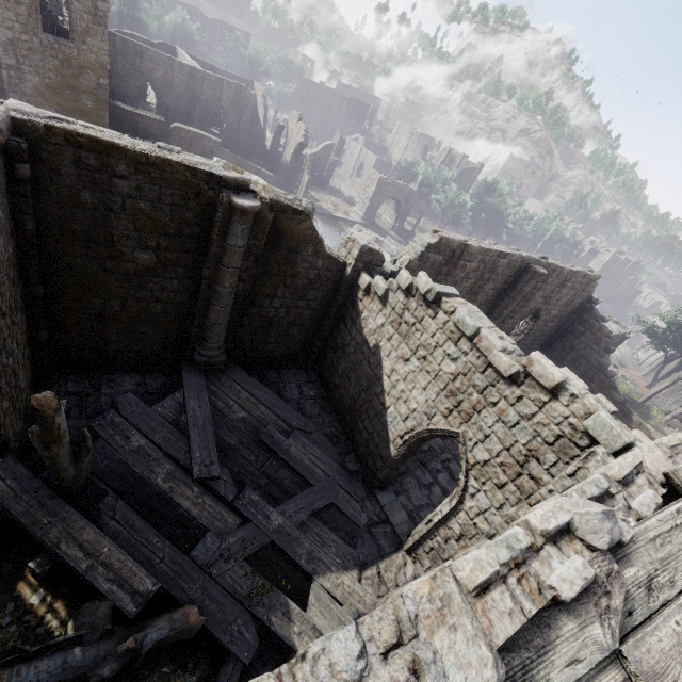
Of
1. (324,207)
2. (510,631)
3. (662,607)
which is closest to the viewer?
(510,631)

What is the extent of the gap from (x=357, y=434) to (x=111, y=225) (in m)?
9.40

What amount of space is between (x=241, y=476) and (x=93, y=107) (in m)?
30.3

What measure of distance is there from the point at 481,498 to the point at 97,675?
7.92 m

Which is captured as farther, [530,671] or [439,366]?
[439,366]

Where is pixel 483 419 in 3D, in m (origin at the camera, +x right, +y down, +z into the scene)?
(3.36, 1.85, 8.06)

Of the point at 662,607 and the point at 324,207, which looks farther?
the point at 324,207

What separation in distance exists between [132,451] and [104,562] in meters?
2.50

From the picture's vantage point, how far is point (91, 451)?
6680mm

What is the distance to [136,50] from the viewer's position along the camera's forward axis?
108ft

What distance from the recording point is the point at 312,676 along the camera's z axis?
211 cm

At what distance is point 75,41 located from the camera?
2222 cm

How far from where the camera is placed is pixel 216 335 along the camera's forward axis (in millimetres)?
10852

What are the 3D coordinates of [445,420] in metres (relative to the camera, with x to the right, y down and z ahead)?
(2.76, 2.08, 8.95)

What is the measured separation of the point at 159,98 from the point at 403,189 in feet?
99.0

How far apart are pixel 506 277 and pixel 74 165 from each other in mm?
16899

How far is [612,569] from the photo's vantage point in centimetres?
356

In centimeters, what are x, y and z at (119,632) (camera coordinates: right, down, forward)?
(-388, 511, 598)

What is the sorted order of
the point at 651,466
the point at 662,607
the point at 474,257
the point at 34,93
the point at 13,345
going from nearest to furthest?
the point at 662,607 < the point at 651,466 < the point at 13,345 < the point at 474,257 < the point at 34,93

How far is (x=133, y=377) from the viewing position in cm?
1100

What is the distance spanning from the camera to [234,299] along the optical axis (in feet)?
34.9

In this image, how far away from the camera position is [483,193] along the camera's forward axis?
221 ft

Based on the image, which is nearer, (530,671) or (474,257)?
(530,671)
